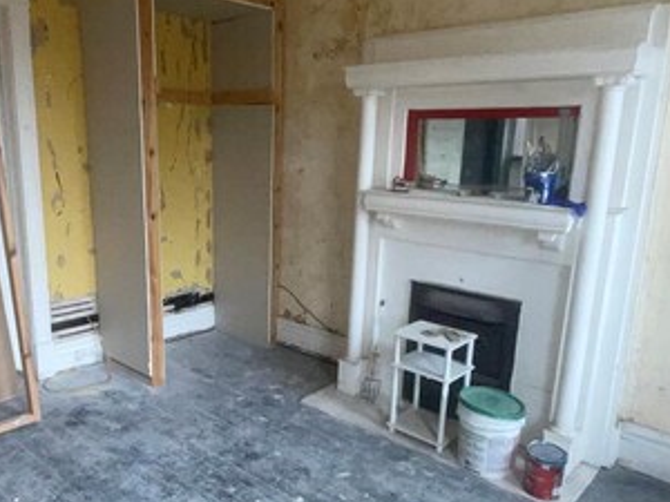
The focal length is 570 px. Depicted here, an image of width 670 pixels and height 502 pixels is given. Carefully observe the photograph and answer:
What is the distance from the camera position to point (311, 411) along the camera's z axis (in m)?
3.05

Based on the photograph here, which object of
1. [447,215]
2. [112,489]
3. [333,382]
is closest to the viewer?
[112,489]

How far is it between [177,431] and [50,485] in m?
0.65

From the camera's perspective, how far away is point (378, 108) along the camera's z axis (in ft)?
10.1

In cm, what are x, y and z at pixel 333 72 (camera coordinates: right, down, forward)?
(-4, -107, 353)

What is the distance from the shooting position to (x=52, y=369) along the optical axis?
3.27 m

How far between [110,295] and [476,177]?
7.27 feet

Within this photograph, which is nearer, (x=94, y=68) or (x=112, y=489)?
(x=112, y=489)

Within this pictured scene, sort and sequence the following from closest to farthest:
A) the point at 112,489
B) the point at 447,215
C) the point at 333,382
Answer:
1. the point at 112,489
2. the point at 447,215
3. the point at 333,382

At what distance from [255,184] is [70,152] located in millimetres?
1192

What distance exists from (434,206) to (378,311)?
744mm

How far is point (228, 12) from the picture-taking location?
3.70 metres

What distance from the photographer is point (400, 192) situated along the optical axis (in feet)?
9.79

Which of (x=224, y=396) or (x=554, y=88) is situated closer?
(x=554, y=88)

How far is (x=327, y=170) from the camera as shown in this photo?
143 inches

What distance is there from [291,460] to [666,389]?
65.5 inches

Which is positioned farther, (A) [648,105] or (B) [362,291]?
(B) [362,291]

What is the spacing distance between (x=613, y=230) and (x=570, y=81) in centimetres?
64

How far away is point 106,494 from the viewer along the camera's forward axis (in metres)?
2.22

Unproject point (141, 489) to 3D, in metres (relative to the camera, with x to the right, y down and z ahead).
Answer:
(-0.83, 1.01, 2.27)

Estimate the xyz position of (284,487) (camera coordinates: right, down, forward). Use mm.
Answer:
(-231, 1010, 2363)

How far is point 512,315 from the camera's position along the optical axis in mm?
2848

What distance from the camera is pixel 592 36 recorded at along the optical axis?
2.55m
